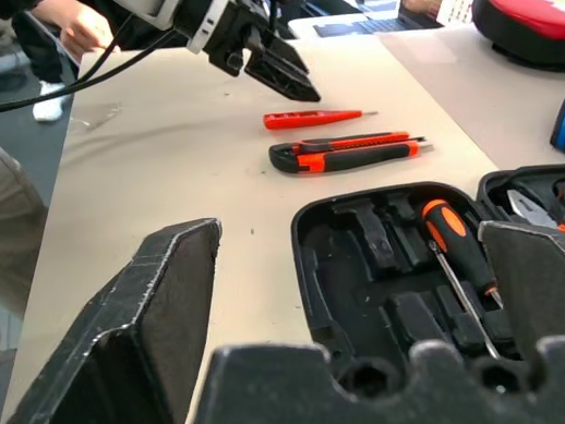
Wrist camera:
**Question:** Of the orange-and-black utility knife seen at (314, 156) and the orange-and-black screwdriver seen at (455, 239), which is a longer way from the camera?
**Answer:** orange-and-black utility knife

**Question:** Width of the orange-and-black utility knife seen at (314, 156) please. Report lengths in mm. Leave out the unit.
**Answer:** 28

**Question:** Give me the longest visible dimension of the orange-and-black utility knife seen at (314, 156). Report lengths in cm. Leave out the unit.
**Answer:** 14

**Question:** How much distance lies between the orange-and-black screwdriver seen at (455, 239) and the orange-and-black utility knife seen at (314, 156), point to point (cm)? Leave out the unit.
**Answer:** 14

